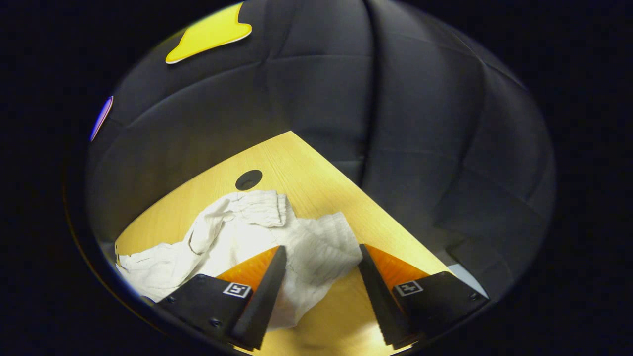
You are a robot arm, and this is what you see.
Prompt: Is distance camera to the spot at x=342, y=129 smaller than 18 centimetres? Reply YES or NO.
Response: NO

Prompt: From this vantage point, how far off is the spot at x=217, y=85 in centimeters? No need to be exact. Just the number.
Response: 20

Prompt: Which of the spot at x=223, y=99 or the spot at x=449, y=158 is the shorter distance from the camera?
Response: spot at x=223, y=99

